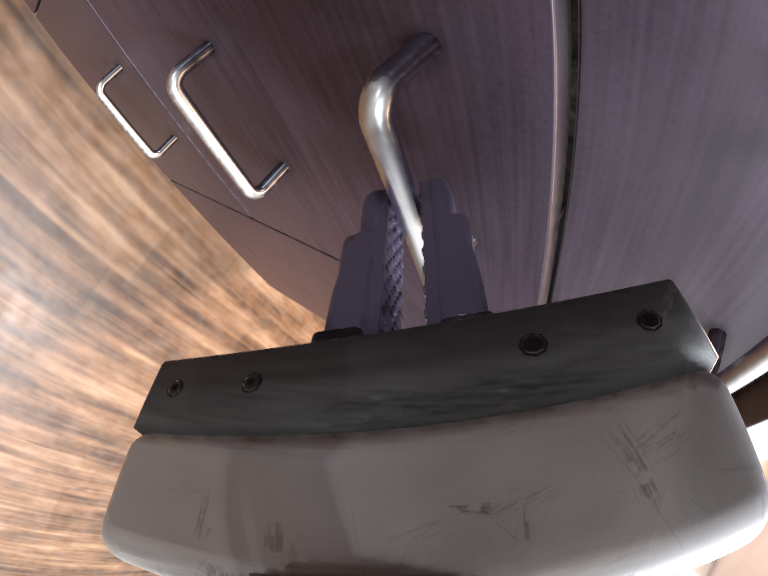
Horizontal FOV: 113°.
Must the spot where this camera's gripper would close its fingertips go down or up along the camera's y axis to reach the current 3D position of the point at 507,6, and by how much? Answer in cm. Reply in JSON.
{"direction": "up", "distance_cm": 4.4}

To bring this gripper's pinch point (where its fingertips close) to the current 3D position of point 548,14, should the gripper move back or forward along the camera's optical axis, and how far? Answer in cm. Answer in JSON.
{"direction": "back", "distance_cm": 7.2}

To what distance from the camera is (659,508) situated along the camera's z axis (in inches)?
1.29

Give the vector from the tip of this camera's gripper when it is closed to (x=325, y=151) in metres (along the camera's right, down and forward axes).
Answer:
(-0.044, -0.045, 0.061)

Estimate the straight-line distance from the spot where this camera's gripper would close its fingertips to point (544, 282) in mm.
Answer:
92

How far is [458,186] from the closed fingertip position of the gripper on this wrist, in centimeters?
3.2

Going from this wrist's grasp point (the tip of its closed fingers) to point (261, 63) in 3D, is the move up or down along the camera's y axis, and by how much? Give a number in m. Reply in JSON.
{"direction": "up", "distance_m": 0.081}

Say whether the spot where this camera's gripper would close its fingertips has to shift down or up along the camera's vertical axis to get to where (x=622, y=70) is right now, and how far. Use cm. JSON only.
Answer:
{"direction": "up", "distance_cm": 2.9}

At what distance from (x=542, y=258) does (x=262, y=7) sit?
169mm

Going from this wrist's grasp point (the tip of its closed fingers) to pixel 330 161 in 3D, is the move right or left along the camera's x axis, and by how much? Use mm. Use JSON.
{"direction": "left", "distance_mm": 42}

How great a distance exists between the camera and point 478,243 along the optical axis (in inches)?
7.78

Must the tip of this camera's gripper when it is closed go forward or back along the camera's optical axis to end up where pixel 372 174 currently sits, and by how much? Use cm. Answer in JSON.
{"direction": "forward", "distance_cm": 5.3}

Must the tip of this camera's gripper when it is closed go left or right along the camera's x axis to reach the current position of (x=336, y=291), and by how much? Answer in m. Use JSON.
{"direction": "left", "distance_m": 0.023}

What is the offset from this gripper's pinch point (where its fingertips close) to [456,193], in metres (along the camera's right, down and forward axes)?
(0.023, -0.011, 0.024)

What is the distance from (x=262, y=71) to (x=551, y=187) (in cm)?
15.0

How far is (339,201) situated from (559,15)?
0.195m

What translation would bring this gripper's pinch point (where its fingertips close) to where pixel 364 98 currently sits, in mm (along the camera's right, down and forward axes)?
(-16, -21, -49)

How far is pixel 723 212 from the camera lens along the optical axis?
93mm

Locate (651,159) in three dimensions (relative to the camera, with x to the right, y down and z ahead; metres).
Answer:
(0.086, -0.041, 0.101)

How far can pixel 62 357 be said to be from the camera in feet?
2.063
